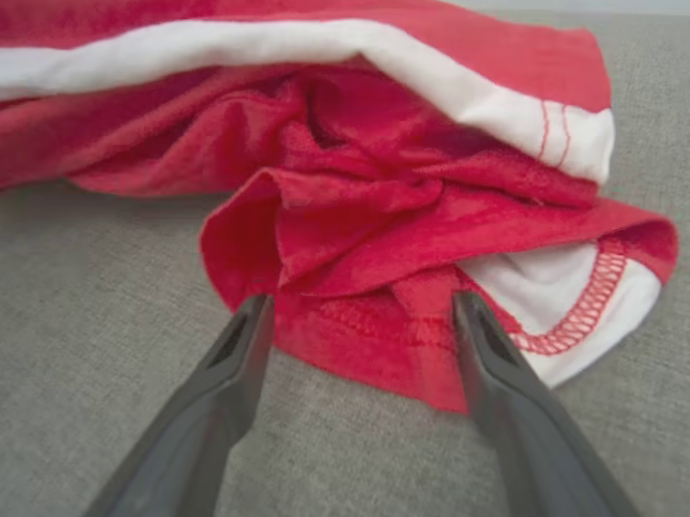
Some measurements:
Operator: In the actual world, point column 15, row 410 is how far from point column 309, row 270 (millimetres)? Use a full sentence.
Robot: Going straight from point column 15, row 410 to point column 309, row 270 covers 90mm.
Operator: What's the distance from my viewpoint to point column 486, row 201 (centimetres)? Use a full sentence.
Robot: From the lens, point column 486, row 201 is about 11.8cm away.
